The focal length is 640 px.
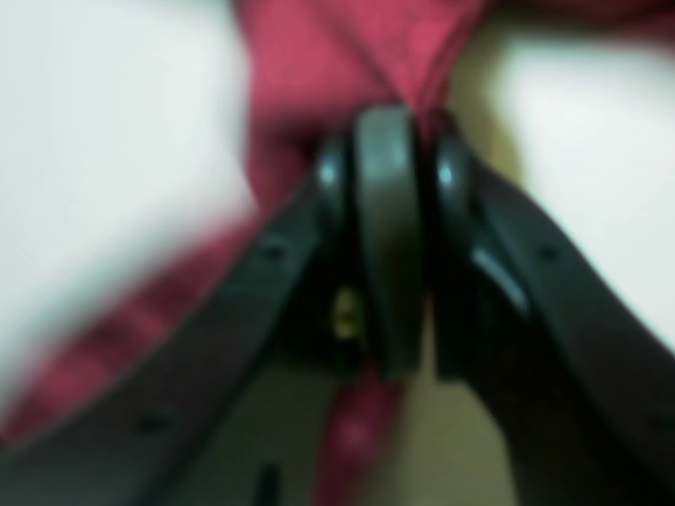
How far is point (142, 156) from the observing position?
19.4 cm

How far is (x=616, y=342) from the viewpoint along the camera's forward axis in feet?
0.21

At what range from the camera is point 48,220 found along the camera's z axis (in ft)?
0.67

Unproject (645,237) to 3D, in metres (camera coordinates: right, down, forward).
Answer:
(0.070, -0.003, 0.138)

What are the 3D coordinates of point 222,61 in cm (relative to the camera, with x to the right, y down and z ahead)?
(-3.3, -5.6, 18.6)

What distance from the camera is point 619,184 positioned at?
0.14 metres

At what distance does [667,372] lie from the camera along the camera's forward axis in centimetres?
6.0

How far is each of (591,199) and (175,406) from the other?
4.42 inches

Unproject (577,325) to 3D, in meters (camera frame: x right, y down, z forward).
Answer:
(0.026, 0.008, 0.067)

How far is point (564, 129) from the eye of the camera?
0.476 feet

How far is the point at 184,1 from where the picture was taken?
0.19 m

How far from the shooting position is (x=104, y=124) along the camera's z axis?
19.9 cm

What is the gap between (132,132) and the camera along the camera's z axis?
195 millimetres
